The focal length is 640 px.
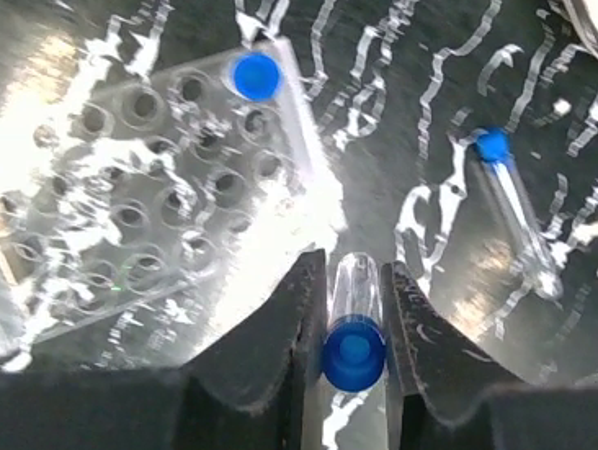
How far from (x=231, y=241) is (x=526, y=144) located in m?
0.143

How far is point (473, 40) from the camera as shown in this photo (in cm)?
27.3

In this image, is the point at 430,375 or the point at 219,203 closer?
the point at 430,375

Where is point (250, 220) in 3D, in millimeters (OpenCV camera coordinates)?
(-20, -2, 272)

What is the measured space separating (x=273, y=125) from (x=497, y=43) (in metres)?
0.108

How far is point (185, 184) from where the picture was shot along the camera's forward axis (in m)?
0.264

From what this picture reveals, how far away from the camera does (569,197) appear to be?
0.980ft

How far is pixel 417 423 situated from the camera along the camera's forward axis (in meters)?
0.081

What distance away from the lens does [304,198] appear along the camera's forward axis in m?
0.275

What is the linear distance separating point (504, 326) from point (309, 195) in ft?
0.389

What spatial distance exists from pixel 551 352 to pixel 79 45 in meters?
0.258

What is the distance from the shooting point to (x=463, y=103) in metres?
0.279

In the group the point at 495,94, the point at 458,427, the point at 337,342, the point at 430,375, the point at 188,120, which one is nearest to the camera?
the point at 458,427

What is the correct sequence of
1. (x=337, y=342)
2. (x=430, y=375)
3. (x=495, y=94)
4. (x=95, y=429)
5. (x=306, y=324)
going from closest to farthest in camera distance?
(x=95, y=429) < (x=430, y=375) < (x=306, y=324) < (x=337, y=342) < (x=495, y=94)

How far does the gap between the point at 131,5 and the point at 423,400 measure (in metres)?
0.216

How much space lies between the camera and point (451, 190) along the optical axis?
286 millimetres

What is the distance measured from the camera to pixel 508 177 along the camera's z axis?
0.926ft

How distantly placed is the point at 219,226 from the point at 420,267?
0.093 metres

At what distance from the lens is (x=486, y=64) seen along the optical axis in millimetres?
277

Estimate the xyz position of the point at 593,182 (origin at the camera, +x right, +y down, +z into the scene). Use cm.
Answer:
(14.5, -2.1, 29.9)

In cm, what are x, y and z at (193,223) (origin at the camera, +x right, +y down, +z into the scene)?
(-4.3, -0.1, 26.8)

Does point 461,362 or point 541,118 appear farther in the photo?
point 541,118

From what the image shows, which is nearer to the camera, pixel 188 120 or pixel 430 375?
pixel 430 375
